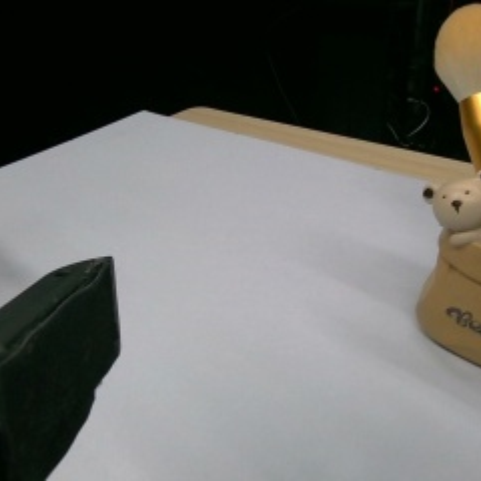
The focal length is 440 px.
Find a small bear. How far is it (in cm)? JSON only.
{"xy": [463, 199], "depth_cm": 19.8}
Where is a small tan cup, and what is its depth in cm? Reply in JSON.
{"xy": [473, 305], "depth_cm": 21.6}
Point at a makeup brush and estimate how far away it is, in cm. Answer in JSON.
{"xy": [477, 43], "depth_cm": 21.9}
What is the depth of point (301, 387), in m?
0.24
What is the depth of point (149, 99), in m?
1.05
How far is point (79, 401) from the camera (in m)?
0.07
